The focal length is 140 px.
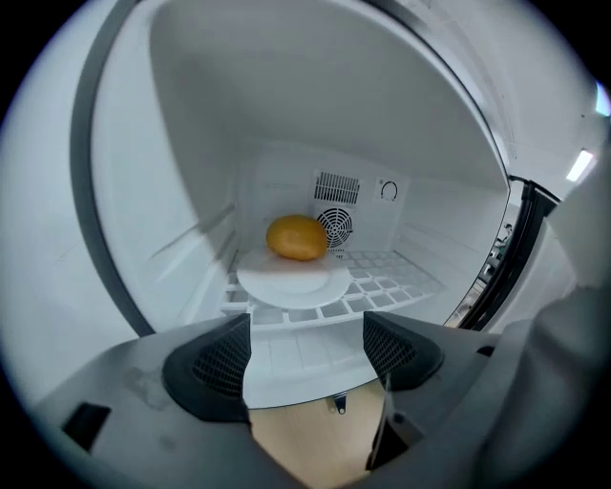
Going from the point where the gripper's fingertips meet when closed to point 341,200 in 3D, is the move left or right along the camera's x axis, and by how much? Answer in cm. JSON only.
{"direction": "right", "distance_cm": 5.3}

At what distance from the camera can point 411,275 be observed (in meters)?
0.241

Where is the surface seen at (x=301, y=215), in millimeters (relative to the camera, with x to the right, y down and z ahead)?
(-11, -42, 217)

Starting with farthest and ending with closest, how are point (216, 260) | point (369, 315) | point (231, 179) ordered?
point (231, 179) → point (216, 260) → point (369, 315)

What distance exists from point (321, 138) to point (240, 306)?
24.0 cm

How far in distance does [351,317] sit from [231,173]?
0.753 ft

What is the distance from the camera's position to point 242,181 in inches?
8.05

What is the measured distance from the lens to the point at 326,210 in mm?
258

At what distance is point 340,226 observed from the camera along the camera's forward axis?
0.275 metres

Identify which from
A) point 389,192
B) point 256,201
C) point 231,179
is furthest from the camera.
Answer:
point 389,192

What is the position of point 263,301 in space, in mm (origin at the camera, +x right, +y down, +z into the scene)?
(-48, 61, 141)

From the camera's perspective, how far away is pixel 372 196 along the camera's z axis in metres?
0.272

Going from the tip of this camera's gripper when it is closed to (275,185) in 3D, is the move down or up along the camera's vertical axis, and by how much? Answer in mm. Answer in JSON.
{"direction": "up", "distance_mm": 147}

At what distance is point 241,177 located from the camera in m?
0.200

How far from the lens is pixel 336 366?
21.8 centimetres

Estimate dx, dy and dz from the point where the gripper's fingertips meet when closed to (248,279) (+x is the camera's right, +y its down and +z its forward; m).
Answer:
(-0.081, -0.009, 0.055)

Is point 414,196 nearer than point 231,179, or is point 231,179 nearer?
point 231,179

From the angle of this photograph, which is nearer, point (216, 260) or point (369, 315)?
point (369, 315)

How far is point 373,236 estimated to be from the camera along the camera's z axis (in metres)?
0.311

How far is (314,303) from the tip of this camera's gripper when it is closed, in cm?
4.3

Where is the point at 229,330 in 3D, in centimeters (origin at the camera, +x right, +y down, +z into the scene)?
(-4.0, 4.4, 6.0)

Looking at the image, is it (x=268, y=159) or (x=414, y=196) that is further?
(x=414, y=196)

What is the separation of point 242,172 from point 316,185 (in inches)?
4.86

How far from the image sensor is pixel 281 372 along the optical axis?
0.650 feet

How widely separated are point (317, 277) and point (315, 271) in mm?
11

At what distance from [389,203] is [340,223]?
0.427 ft

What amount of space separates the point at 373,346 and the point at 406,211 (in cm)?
32.6
